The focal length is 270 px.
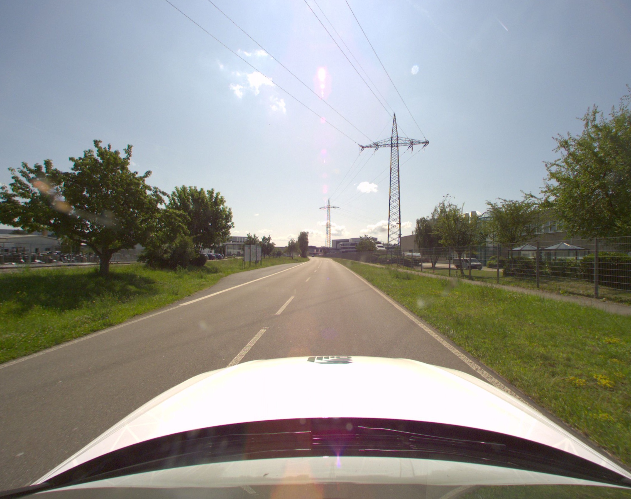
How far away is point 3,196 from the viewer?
418 inches

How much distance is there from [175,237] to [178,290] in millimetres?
2959

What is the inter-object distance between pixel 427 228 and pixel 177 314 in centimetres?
4365

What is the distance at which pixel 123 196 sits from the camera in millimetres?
11107

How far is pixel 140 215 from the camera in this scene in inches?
534

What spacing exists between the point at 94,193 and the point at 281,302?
28.6 feet

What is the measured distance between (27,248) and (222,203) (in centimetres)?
7187

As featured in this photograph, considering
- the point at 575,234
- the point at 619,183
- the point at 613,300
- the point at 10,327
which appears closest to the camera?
the point at 10,327

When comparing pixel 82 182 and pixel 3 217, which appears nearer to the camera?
pixel 3 217

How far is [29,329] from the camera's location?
213 inches

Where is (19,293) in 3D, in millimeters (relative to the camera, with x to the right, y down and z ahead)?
(-8548, 1275, 8153)

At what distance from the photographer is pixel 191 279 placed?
15517 millimetres

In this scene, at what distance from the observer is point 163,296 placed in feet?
32.6

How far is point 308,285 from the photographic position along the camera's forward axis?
45.2 ft

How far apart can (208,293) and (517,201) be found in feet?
53.0

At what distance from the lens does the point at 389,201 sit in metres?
62.9

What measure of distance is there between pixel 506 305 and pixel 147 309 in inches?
406

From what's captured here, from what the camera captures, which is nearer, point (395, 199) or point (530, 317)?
point (530, 317)

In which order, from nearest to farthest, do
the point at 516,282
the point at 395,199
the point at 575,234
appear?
the point at 575,234 < the point at 516,282 < the point at 395,199

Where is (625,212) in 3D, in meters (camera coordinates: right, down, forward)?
(12.93, -1.51, 10.78)

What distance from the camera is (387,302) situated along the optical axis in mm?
8293

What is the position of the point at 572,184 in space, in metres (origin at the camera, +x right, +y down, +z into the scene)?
(10.53, -2.61, 10.67)

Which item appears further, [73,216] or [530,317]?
[73,216]
